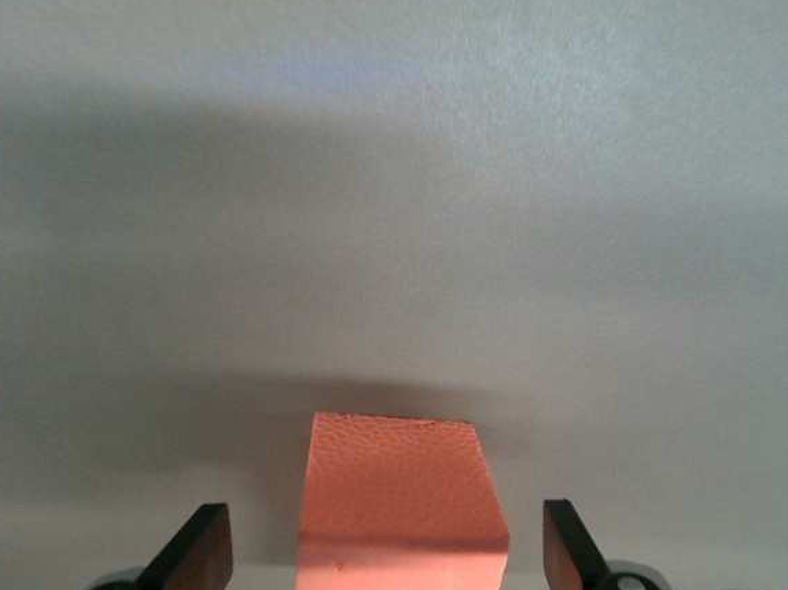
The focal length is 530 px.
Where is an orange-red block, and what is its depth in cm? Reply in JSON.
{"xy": [402, 538], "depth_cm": 14.3}
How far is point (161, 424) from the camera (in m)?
0.19
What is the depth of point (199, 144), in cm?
15.6
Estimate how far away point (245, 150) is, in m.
0.16
